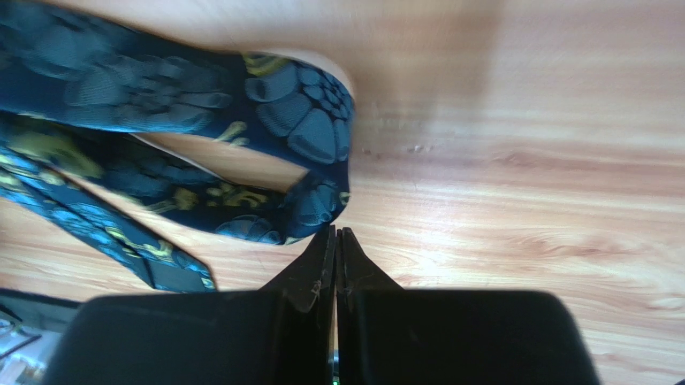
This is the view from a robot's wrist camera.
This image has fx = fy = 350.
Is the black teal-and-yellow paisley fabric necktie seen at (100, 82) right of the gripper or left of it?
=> Left
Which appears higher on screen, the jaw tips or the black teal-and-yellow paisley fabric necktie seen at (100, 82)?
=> The black teal-and-yellow paisley fabric necktie seen at (100, 82)
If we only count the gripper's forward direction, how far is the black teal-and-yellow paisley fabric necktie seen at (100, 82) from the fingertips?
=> 2.7 centimeters
